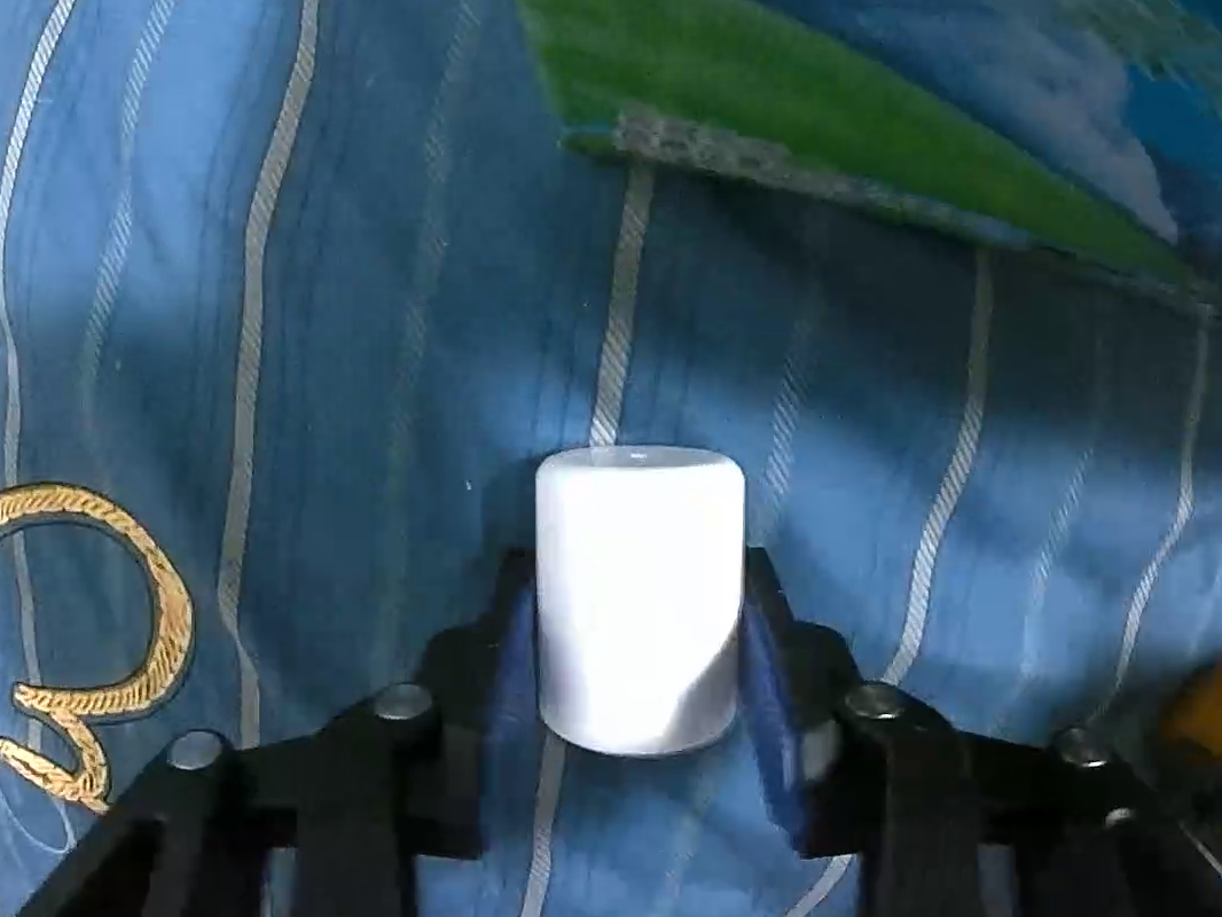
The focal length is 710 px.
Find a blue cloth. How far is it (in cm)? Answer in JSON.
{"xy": [120, 67], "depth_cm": 10.8}
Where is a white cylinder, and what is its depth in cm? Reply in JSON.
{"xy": [636, 527], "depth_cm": 9.8}
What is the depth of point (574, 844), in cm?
13.1
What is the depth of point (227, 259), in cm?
11.9
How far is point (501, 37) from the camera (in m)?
0.12
